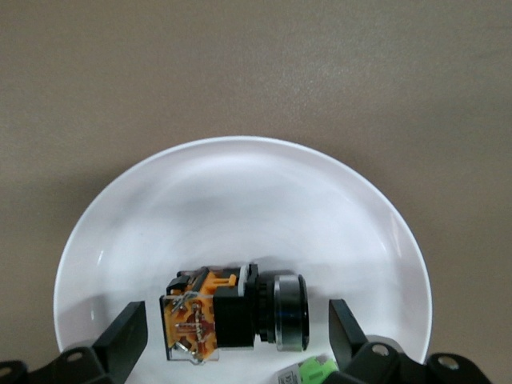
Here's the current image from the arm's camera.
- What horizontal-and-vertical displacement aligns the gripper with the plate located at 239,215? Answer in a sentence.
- Getting the TCP in line with the plate located at 239,215 takes 2 millimeters right and 49 millimeters up.
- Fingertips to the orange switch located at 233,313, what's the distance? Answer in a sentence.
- Measured from the fingertips, the orange switch located at 233,313 is 26 millimeters away.
